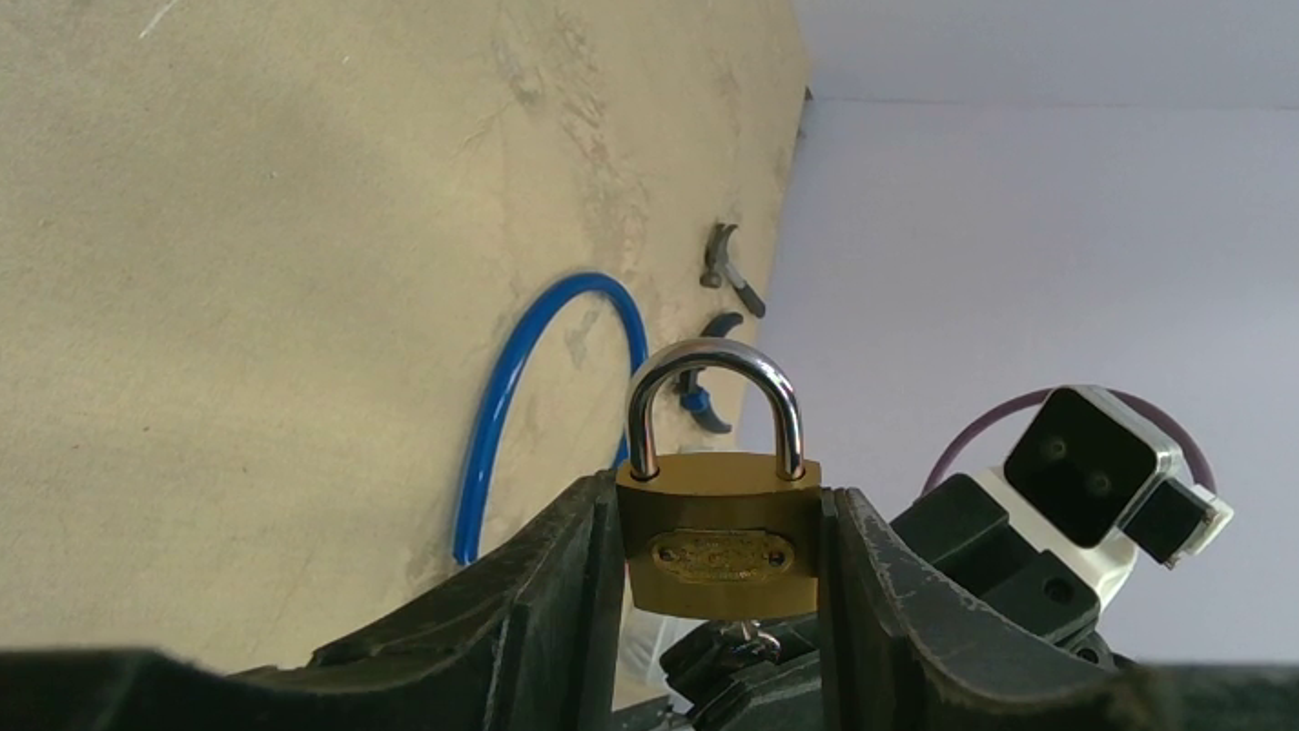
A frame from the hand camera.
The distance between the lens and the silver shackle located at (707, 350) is 127 millimeters.
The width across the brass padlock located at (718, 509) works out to 35 millimeters.
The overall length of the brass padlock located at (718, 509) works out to 50 millimeters.
